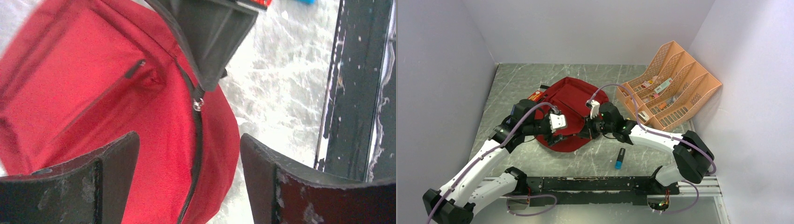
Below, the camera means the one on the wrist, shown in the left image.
jaw tips to the zipper seen at (198, 135) forward along the gripper's pointing direction - 0.029 meters
lateral move to align with the zipper seen at (198, 135) - 0.007 meters to the right
